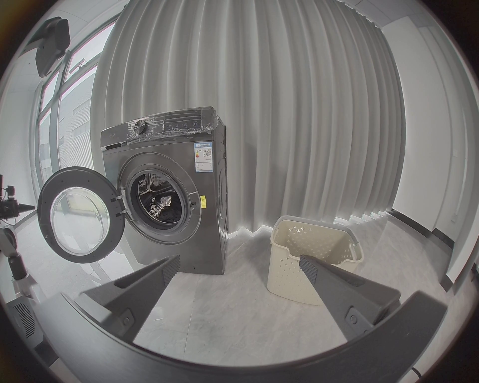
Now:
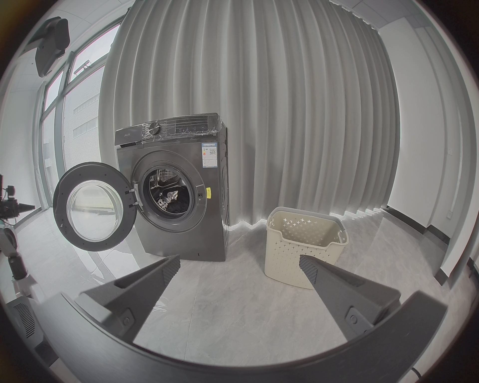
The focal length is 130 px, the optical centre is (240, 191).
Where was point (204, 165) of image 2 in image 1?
[197, 169]
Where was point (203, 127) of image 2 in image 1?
[195, 123]
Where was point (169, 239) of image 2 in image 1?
[162, 250]
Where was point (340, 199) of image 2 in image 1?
[346, 203]
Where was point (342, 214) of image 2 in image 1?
[348, 219]
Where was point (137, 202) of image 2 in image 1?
[125, 210]
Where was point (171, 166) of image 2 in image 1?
[159, 170]
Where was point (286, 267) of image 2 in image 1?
[292, 284]
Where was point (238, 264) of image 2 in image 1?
[238, 278]
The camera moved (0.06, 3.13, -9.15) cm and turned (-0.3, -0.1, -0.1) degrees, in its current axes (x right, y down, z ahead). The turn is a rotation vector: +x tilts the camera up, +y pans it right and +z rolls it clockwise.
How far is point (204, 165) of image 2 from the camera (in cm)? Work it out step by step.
In image 1: (197, 169)
Lens distortion: small
Corrected for the turn = (197, 169) rotated by (0.3, 0.1, 0.1) degrees = (197, 168)
Parallax in x = 197 - 204 = -7 px, too small to triangulate
Depth ≈ 55.9 cm
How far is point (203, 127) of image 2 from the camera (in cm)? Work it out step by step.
In image 1: (195, 123)
Lens distortion: too large to triangulate
Depth ≈ 49.9 cm
